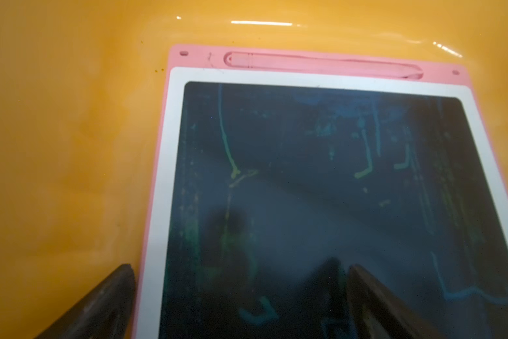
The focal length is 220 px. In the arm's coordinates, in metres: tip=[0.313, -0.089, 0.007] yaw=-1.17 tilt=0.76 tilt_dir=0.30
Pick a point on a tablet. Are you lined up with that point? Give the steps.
Tablet: pixel (326, 164)
Where the gripper would land if lowered straight down: (242, 278)
Offset right in the image ≈ 0.042 m
Offset up in the image ≈ 0.047 m
Image right, in the arm's axes = (cos(yaw), sin(yaw)) = (cos(-1.17), sin(-1.17)) = (0.390, -0.921)
Image up, in the arm's axes = (-sin(yaw), cos(yaw)) = (0.921, 0.390)
Move = offset right · image right + offset up · image up = 0.042 · (0.390, -0.921) + 0.047 · (0.921, 0.390) = (0.060, -0.020) m
Goal = tip + move = (0.313, -0.089) + (0.060, -0.020) = (0.373, -0.109) m
Length of the move = √(0.060² + (-0.020)²) = 0.063 m
Lined up (within 0.02 m)? 0.063 ≥ 0.02, so no
